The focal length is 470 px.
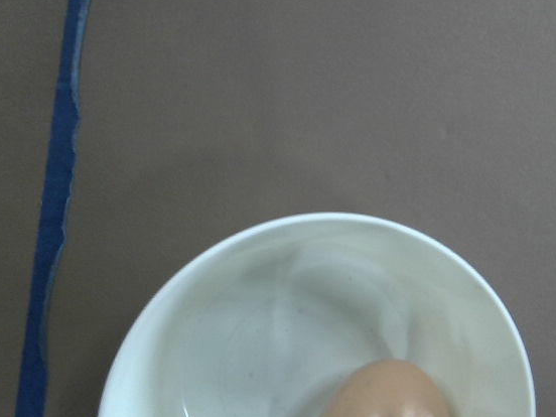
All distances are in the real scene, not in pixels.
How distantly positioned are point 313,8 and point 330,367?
0.135 m

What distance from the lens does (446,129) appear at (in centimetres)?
18.2

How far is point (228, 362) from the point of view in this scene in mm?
167

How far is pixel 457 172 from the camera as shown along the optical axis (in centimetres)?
18.2

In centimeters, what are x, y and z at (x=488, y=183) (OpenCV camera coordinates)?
(8.3, -1.0, 18.3)

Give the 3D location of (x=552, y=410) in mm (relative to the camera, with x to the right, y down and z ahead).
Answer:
(109, 80, 181)

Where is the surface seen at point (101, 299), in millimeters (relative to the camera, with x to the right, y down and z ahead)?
(-64, 33, 173)

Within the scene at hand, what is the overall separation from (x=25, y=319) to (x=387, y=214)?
13.9 centimetres

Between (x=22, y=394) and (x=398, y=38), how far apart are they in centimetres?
19.2

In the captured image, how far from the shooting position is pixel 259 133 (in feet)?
0.583

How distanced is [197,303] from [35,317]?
0.197ft

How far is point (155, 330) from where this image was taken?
157 millimetres

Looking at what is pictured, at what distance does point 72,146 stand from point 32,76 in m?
0.029

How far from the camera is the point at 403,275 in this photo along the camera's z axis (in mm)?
166

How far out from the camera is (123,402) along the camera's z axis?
0.151 m

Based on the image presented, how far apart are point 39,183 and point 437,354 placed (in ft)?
0.513

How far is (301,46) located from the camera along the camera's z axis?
0.180m

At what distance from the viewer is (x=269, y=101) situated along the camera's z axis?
0.584 ft
